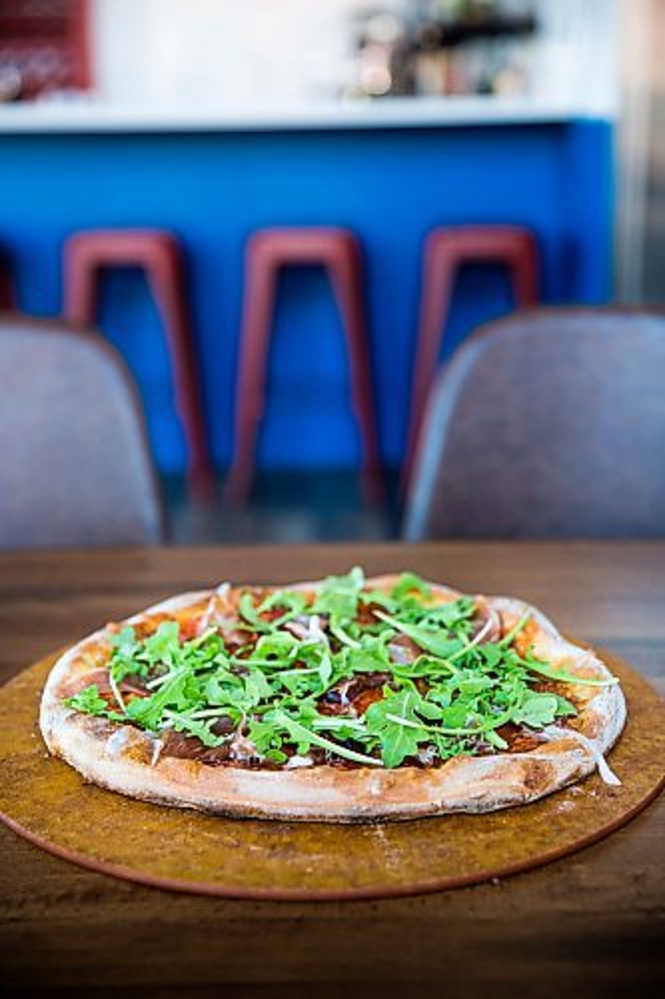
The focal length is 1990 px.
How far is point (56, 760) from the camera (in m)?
1.055
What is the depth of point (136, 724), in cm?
106.2
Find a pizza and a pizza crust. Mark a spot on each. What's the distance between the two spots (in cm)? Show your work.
Pizza: at (332, 704), depth ≈ 108.3 cm
Pizza crust: at (332, 784), depth ≈ 98.0 cm
Gap across the image ≈ 2.9 cm
Depth gap = 108.3 - 98.0 = 10.3 cm
Distance = √(gap across the image² + depth gap²) = √(2.9² + 10.3²) = 10.7 cm
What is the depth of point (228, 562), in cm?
144.7
